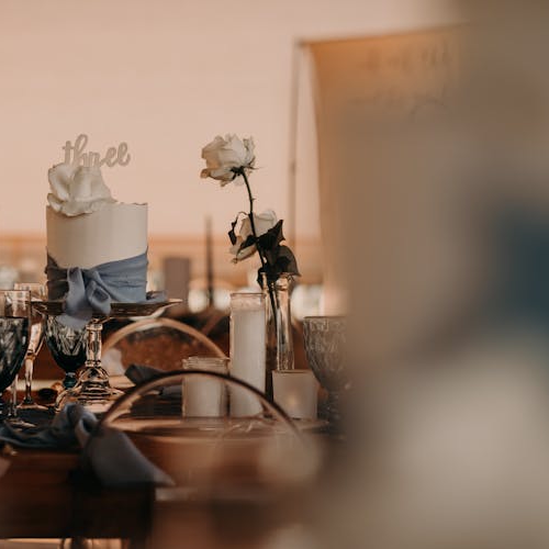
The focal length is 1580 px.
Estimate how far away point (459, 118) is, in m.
1.158
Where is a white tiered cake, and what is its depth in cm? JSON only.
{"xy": [90, 222], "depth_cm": 254.7}
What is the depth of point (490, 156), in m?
1.147
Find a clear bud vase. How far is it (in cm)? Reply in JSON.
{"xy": [278, 328], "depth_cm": 240.4}
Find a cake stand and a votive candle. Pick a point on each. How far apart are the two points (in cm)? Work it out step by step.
Cake stand: pixel (93, 367), depth ≈ 255.2 cm
Votive candle: pixel (247, 350), depth ≈ 238.4 cm
Difference in the image plane ≈ 24.8 cm
Depth difference = 255.2 - 238.4 = 16.8 cm
Distance = √(difference in the image plane² + depth difference²) = √(24.8² + 16.8²) = 30.0 cm
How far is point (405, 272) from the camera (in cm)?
116.1
